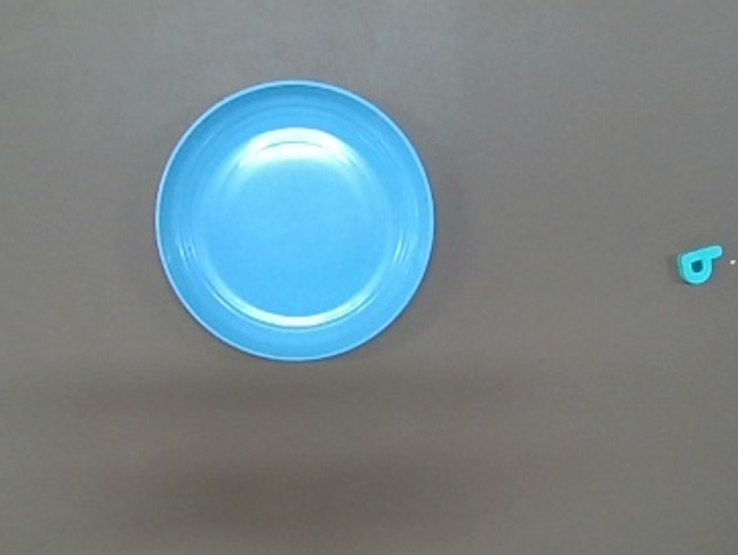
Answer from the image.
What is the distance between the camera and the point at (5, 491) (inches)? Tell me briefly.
The camera is separated from the point at (5, 491) by 23.1 in.
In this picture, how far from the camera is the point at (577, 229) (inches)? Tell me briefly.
In this image, the depth of the point at (577, 229) is roughly 23.8 in.
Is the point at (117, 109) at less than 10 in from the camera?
no
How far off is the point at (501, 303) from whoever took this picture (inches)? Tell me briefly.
Seen from the camera, the point at (501, 303) lies at a depth of 23.8 in.
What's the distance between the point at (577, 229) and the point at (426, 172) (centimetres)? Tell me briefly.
The real-world distance between the point at (577, 229) and the point at (426, 172) is approximately 12.2 cm.
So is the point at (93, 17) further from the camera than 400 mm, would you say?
yes
